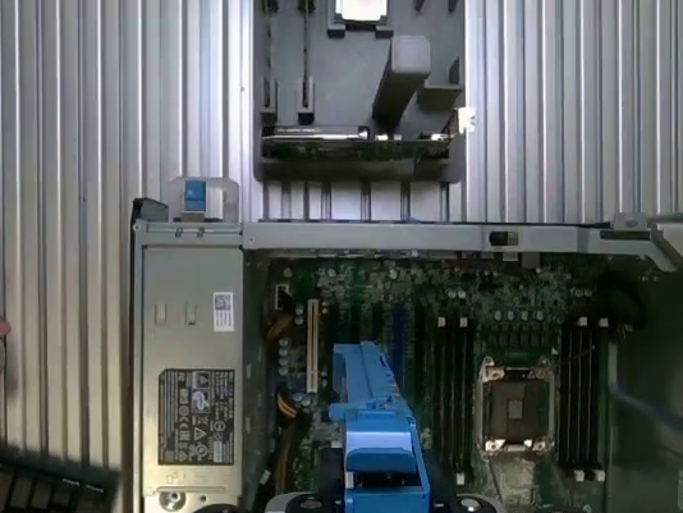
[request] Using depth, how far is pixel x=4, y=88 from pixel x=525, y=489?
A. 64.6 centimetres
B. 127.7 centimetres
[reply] A.
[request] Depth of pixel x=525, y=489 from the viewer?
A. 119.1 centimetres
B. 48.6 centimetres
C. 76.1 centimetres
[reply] B.
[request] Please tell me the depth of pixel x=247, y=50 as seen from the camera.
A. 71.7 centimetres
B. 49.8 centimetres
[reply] B.
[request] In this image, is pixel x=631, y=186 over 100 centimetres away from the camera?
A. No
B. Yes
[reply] A.
